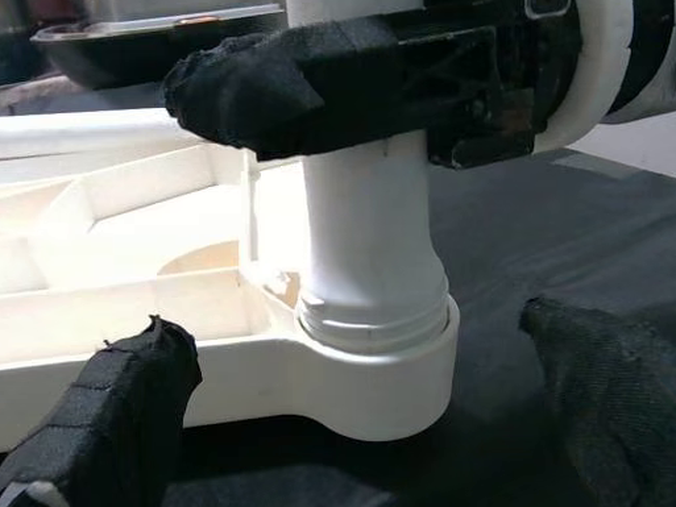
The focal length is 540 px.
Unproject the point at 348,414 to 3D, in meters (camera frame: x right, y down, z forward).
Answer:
(0.004, 0.053, 0.174)

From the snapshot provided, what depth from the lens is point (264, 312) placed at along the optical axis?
6.31 inches

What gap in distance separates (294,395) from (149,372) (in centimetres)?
10.4

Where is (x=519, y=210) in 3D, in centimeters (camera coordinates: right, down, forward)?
(11.8, -2.8, 35.5)

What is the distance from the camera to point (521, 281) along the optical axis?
27.5 centimetres

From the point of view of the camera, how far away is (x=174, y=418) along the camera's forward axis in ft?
0.29

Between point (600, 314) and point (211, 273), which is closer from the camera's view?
point (600, 314)

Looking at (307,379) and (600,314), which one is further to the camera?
(307,379)

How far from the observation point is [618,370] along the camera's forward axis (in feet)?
0.25

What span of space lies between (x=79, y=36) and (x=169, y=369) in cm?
88.9

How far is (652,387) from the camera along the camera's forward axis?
70mm

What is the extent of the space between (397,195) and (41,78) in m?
1.16

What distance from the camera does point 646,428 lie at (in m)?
0.07

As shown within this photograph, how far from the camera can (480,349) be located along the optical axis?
22.7cm

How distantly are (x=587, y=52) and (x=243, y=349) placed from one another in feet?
0.39

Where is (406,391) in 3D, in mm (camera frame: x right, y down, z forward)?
(22, 44, 170)

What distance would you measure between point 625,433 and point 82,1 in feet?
3.45

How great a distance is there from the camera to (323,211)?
0.501 feet

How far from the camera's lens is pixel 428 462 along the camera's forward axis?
0.17m

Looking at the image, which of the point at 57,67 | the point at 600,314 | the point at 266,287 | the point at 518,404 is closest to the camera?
the point at 600,314

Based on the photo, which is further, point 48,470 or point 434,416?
point 434,416

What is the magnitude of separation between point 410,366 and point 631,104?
0.11 meters

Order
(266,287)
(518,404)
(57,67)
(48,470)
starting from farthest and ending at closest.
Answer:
(57,67)
(518,404)
(266,287)
(48,470)
